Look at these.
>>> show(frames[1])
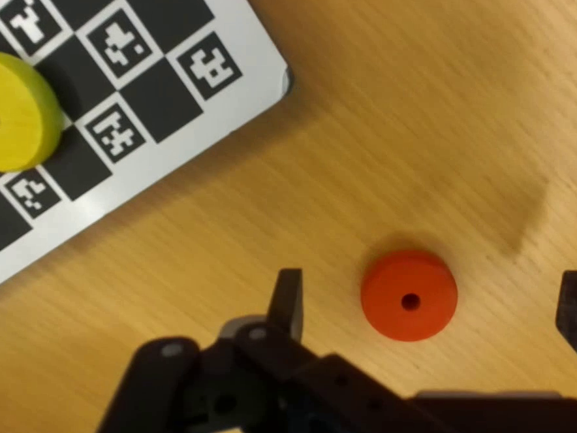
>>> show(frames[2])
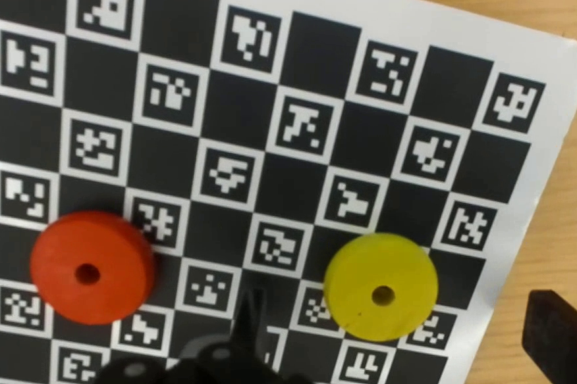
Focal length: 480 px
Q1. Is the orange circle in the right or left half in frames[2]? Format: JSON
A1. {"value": "left"}

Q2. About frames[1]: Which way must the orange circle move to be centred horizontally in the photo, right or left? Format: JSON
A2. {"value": "left"}

